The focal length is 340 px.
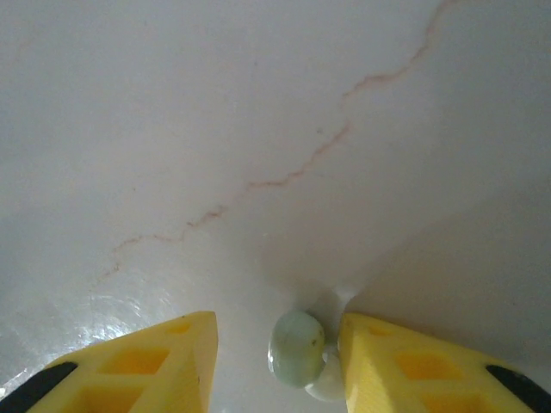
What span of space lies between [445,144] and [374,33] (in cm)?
2.4

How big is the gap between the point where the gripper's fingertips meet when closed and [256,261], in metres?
0.019

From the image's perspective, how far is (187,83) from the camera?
8.7 cm

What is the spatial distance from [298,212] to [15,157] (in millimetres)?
134

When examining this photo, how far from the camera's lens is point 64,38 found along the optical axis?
0.103 metres

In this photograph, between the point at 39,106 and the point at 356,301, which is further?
the point at 39,106

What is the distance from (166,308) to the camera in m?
0.129

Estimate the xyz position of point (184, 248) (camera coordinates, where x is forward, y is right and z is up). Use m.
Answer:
(0.111, -0.029, -0.014)

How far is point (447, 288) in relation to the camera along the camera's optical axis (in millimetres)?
73

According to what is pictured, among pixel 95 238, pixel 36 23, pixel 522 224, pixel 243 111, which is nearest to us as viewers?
pixel 522 224

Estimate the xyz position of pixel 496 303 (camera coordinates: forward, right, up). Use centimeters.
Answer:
(6.9, 4.6, -2.0)

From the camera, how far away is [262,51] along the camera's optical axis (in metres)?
0.074

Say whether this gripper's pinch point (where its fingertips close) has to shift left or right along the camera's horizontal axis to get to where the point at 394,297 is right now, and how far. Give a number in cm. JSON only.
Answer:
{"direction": "right", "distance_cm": 2.7}

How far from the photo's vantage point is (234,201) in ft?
0.306

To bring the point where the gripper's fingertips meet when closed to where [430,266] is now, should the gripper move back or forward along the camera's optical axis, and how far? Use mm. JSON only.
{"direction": "back", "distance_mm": 21}

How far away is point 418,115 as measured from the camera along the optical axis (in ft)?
0.209

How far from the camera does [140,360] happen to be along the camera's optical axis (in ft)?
0.235

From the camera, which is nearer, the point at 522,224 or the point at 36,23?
the point at 522,224

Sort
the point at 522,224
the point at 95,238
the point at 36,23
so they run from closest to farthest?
the point at 522,224, the point at 36,23, the point at 95,238

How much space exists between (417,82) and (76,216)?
0.134m

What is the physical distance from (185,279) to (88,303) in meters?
0.076

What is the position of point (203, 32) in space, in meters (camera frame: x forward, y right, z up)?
(0.079, -0.017, 0.041)

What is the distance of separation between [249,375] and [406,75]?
106mm

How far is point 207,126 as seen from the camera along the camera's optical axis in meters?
0.088

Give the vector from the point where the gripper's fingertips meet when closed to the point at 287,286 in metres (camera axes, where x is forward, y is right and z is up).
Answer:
(0.001, 0.003, 0.011)

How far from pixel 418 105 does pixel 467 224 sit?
25 mm

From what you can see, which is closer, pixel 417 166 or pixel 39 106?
pixel 417 166
